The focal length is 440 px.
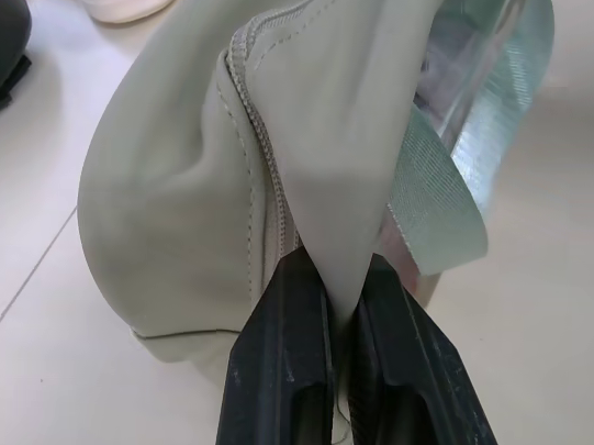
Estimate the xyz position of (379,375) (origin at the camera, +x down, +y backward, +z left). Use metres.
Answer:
(0.022, -0.061, -0.012)

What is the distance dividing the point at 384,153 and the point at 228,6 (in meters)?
0.08

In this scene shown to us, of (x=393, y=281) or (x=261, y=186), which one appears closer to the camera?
(x=393, y=281)

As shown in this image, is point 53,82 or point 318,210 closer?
point 318,210

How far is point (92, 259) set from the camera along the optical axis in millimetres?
118

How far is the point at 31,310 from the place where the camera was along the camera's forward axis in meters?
0.26

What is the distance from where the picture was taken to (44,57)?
0.42 m

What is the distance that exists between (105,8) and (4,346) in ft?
1.03

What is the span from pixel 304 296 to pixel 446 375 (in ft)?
0.08

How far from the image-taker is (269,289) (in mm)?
71

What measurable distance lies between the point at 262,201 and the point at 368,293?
40mm

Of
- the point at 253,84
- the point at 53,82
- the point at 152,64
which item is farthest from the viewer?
the point at 53,82

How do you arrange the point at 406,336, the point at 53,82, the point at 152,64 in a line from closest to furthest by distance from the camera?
1. the point at 406,336
2. the point at 152,64
3. the point at 53,82

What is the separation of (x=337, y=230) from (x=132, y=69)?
0.09 m

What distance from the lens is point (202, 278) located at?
0.11m

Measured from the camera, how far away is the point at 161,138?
11.3cm

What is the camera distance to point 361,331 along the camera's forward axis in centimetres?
6.6

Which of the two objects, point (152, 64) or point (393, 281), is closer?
point (393, 281)

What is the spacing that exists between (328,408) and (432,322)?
20mm

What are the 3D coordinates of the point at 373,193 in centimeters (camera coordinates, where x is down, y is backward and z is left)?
(-0.5, -7.1, -1.2)

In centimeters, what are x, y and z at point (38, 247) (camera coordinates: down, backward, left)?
(1.7, -28.5, 17.2)

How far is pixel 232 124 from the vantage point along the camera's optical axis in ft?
0.32

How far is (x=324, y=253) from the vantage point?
7.3 cm
